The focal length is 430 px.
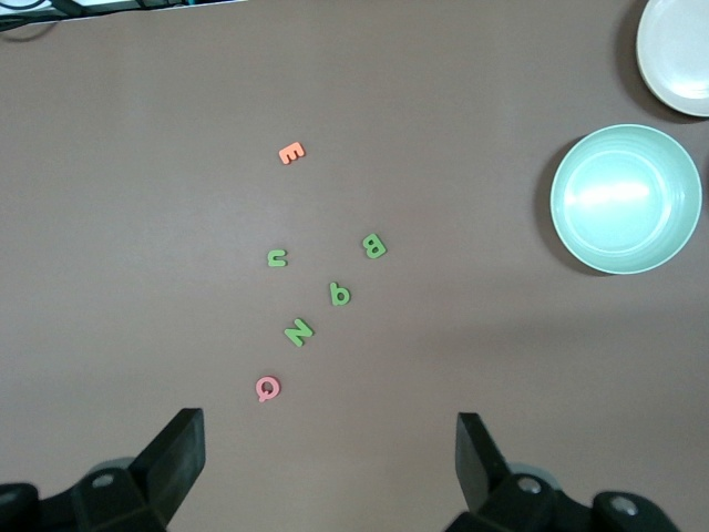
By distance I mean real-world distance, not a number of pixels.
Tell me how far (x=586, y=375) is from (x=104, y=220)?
0.72 metres

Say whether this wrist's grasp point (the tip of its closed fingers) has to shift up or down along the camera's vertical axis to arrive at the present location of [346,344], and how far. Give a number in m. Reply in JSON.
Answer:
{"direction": "down", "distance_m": 0.042}

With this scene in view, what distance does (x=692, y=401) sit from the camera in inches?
23.62

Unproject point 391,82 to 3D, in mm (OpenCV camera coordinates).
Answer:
(47, -261, 593)

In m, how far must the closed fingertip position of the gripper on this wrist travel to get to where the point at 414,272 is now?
0.45

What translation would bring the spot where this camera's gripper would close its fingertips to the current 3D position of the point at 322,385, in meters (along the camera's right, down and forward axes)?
(-0.040, 0.102, 0.453)

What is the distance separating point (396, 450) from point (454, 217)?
0.34 metres

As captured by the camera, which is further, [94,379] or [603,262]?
[94,379]

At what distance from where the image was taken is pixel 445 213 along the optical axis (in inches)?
23.58

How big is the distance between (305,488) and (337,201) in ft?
1.38

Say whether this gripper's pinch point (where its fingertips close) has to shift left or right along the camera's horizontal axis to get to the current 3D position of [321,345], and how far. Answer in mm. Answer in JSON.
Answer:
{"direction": "left", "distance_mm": 41}

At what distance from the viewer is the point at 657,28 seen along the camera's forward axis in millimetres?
571

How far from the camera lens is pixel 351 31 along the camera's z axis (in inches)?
23.31

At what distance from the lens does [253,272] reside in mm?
613

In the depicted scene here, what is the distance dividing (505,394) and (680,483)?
27.9 cm

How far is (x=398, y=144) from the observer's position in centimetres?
59.7

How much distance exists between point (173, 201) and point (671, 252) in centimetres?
68.8

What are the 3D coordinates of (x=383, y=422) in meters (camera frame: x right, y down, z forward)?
(0.037, 0.219, 0.616)

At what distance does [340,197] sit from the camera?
1.978 ft

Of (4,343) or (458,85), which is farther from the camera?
(4,343)

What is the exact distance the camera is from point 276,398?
620mm

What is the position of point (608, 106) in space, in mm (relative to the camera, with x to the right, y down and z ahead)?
(344, -225, 584)

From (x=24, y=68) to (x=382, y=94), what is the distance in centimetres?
51.3

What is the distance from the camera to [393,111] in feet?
1.95
